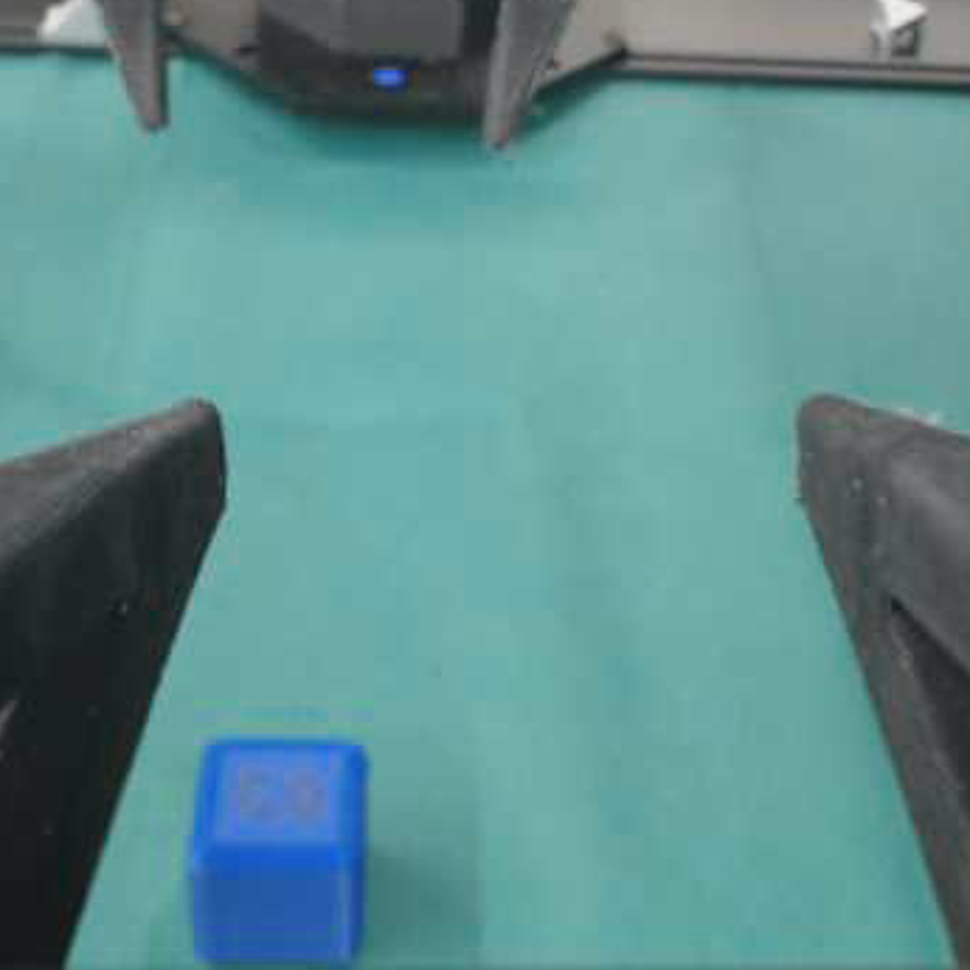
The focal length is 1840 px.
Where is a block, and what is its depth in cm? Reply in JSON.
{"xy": [282, 805], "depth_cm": 40.7}
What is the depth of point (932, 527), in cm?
12.6
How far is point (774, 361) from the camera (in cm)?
63.7
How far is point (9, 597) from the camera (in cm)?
11.4
